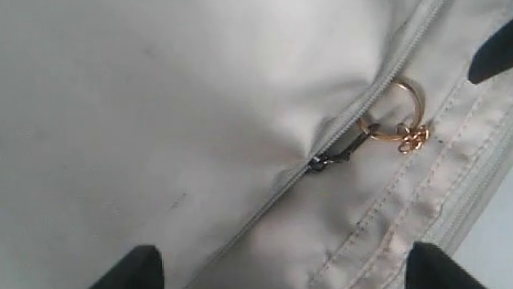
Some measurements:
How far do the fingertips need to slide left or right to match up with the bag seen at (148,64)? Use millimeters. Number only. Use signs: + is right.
-50
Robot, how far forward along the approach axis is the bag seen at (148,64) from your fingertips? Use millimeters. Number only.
99
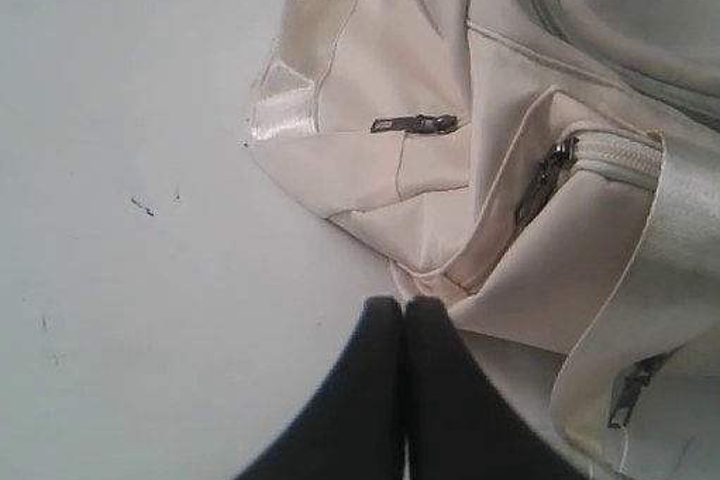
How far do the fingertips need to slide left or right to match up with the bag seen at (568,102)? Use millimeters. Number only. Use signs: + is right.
+55
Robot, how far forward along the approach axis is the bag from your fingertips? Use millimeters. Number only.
114
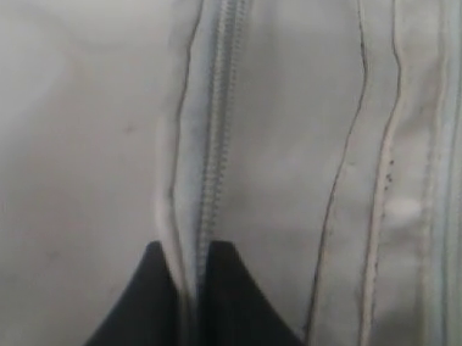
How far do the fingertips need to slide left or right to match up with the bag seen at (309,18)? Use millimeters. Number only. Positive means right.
+38
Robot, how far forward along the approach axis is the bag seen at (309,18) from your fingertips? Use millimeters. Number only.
86
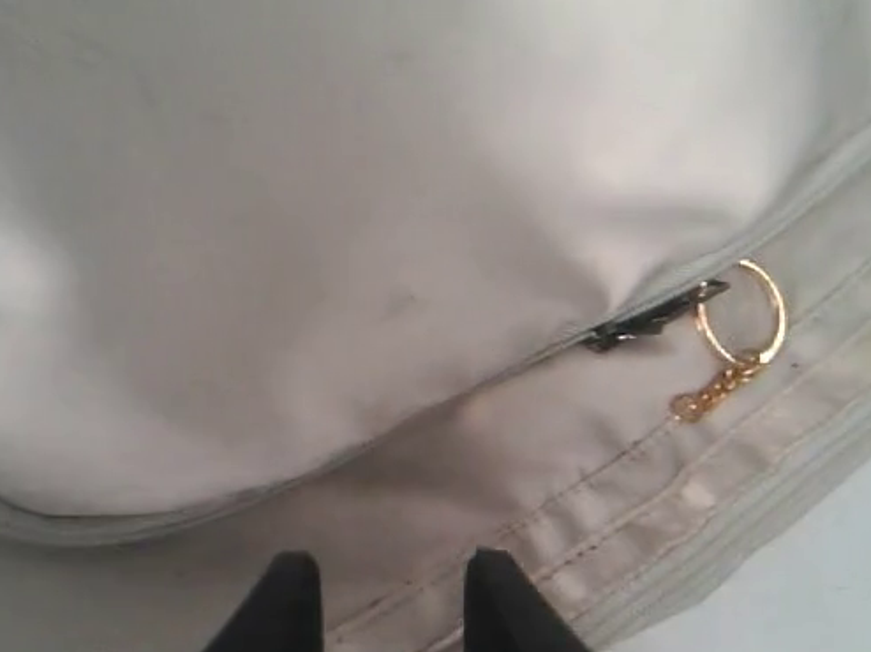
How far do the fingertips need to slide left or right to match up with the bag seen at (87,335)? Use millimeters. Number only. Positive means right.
-55
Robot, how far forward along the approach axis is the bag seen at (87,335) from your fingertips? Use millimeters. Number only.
51
